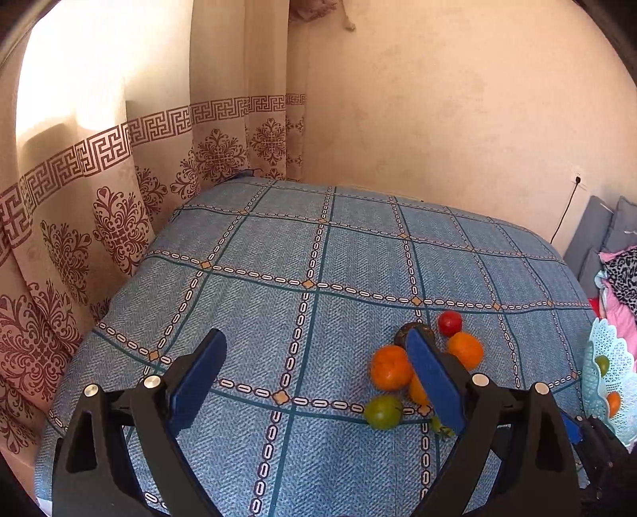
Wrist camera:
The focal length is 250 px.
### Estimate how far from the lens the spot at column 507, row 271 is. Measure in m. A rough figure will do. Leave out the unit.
0.31

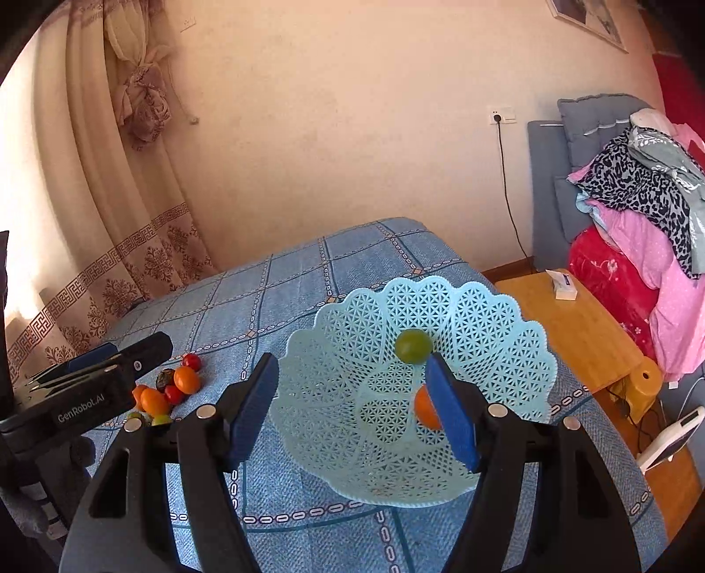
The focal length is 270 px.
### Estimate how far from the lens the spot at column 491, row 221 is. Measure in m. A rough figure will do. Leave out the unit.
1.25

